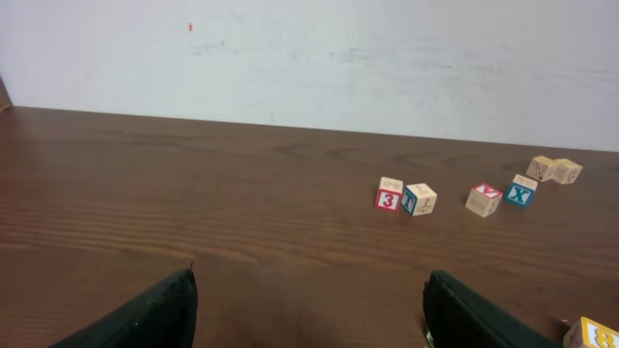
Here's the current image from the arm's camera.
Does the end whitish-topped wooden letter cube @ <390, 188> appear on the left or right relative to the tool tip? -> right
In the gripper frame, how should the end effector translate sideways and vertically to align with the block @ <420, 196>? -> right: 13.3 cm, then down: 12.3 cm
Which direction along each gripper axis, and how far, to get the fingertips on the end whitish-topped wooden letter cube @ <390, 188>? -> right: 9.8 cm, then down: 11.7 cm, then forward: 27.7 cm
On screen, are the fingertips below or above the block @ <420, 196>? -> below
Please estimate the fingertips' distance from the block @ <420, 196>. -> around 32.1 cm
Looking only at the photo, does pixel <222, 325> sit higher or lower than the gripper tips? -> lower
